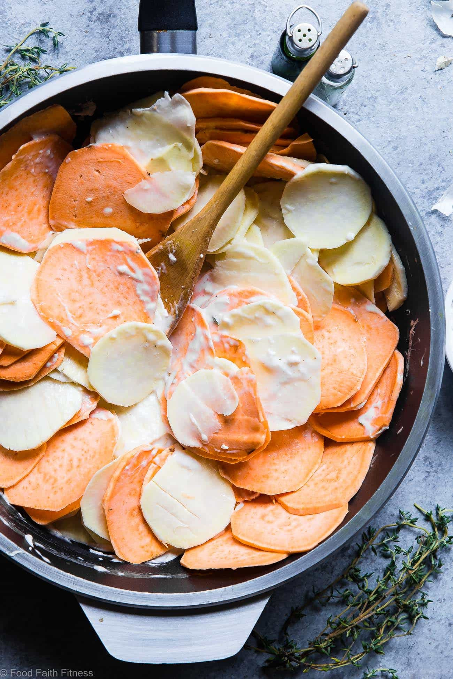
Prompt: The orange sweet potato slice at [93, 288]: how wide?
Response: 7.6 cm.

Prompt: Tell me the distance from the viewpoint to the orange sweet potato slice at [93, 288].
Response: 41.4 cm.

